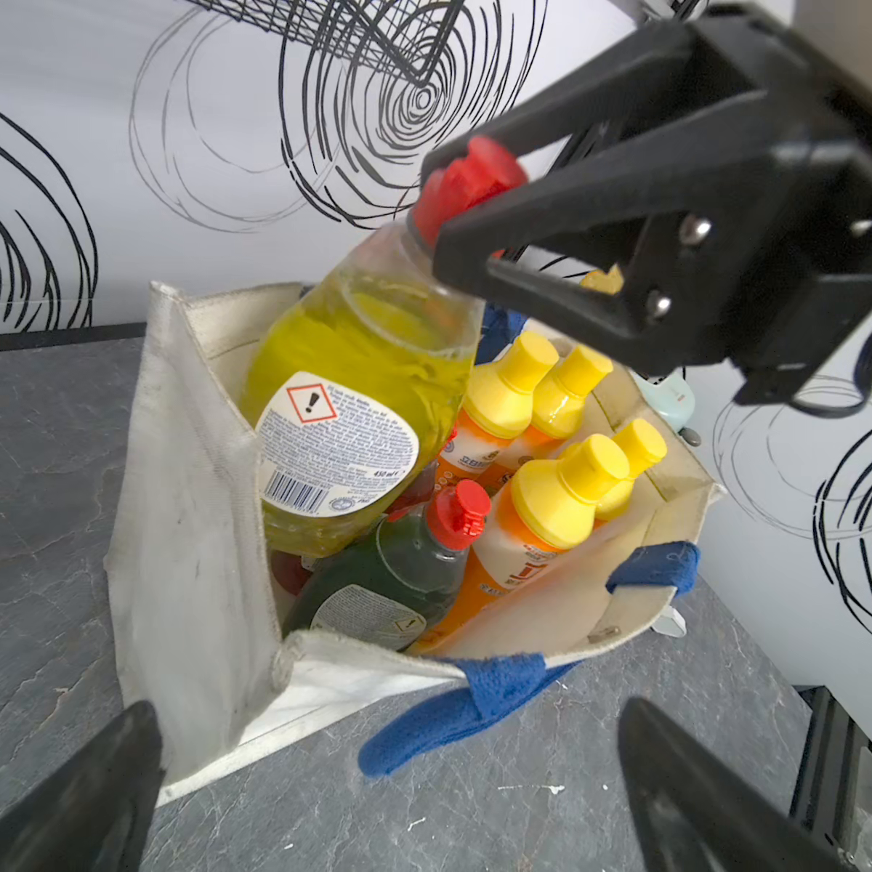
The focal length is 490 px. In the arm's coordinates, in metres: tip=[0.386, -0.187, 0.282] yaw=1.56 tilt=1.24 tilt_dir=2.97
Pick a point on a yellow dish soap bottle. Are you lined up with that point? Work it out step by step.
Yellow dish soap bottle: pixel (360, 393)
Where the gripper would land if it went straight down: (178, 846)
Offset right in the image ~ -0.002 m
Offset up in the image ~ 0.103 m
Image right, in the arm's axes = (cos(yaw), sin(yaw)) = (cos(1.56), sin(1.56)) = (0.011, 1.000)
Image up, in the arm's axes = (-sin(yaw), cos(yaw)) = (-1.000, 0.011)
Move = offset right * image right + offset up * image up = -0.002 * (0.011, 1.000) + 0.103 * (-1.000, 0.011) = (-0.103, -0.001) m
New position = tip + move = (0.386, -0.187) + (-0.103, -0.001) = (0.283, -0.188) m
Distance to move = sqrt((-0.103)**2 + (-0.001)**2) = 0.103 m
Lined up (within 0.02 m)? 0.103 >= 0.02, so no
